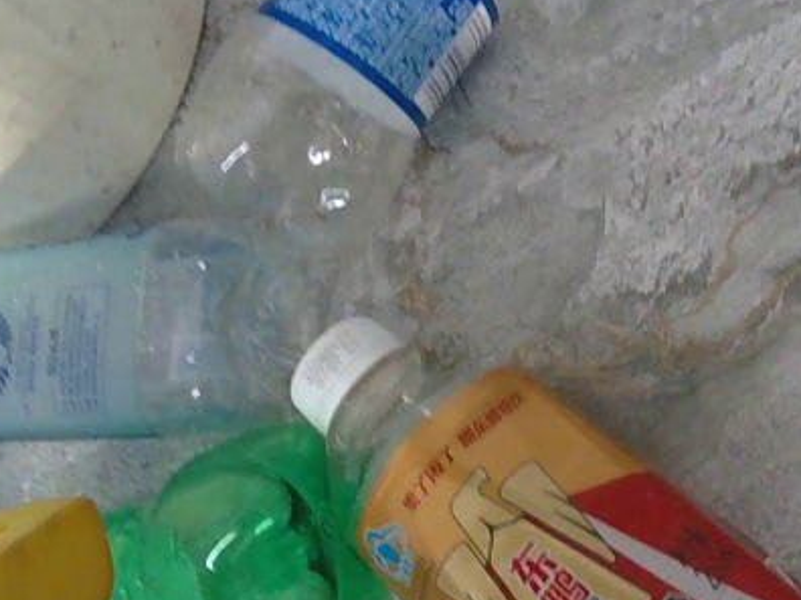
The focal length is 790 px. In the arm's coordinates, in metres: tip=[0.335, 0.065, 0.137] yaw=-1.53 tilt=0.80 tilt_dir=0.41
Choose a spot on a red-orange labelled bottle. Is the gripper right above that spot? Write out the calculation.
Red-orange labelled bottle: pixel (587, 578)
Going straight down, the gripper lands at: (617, 508)
Offset right in the picture ~ -0.006 m
Offset up in the picture ~ -0.013 m
Picture right, in the arm's axes = (cos(yaw), sin(yaw)) = (cos(-1.53), sin(-1.53)) = (0.041, -0.999)
Picture up, in the arm's axes = (-sin(yaw), cos(yaw)) = (0.999, 0.041)
Move = offset right * picture right + offset up * picture up = -0.006 * (0.041, -0.999) + (-0.013) * (0.999, 0.041) = (-0.013, 0.005) m
New position = tip + move = (0.335, 0.065) + (-0.013, 0.005) = (0.322, 0.070) m
Length of the move = sqrt((-0.013)**2 + 0.005**2) = 0.014 m
Lined up (within 0.02 m)? 0.014 < 0.02, so yes
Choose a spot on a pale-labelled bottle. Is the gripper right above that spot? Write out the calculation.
Pale-labelled bottle: pixel (61, 336)
Going straight down, the gripper lands at: (617, 508)
Offset right in the picture ~ -0.139 m
Offset up in the picture ~ 0.043 m
Picture right, in the arm's axes = (cos(yaw), sin(yaw)) = (cos(-1.53), sin(-1.53)) = (0.041, -0.999)
Picture up, in the arm's axes = (-sin(yaw), cos(yaw)) = (0.999, 0.041)
Move = offset right * picture right + offset up * picture up = -0.139 * (0.041, -0.999) + 0.043 * (0.999, 0.041) = (0.037, 0.141) m
New position = tip + move = (0.335, 0.065) + (0.037, 0.141) = (0.372, 0.206) m
Length of the move = sqrt(0.037**2 + 0.141**2) = 0.146 m
Lined up (within 0.02 m)? 0.146 >= 0.02, so no
